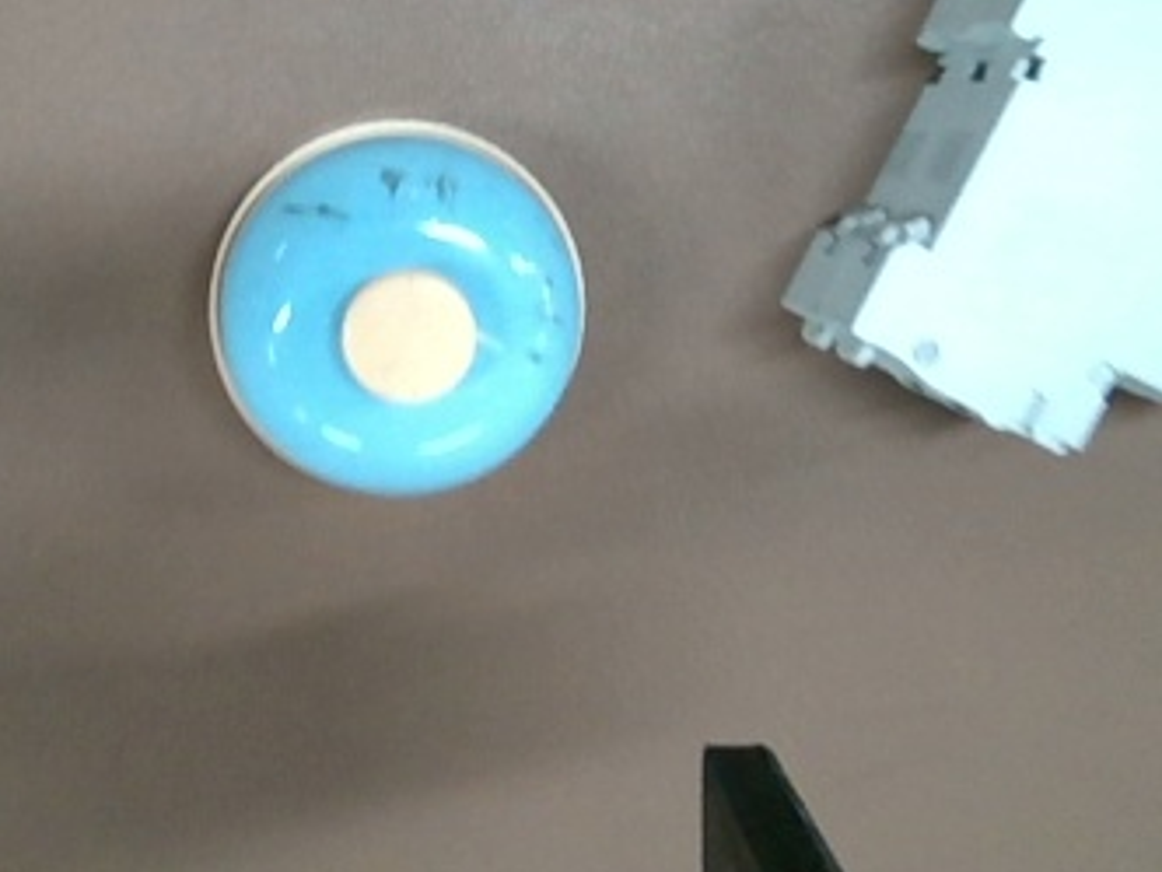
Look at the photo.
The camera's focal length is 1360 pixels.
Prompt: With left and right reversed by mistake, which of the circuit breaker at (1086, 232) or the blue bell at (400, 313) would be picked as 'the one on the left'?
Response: the circuit breaker

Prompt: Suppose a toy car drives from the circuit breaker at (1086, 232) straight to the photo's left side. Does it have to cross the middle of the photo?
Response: yes

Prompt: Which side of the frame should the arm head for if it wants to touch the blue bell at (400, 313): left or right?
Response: left

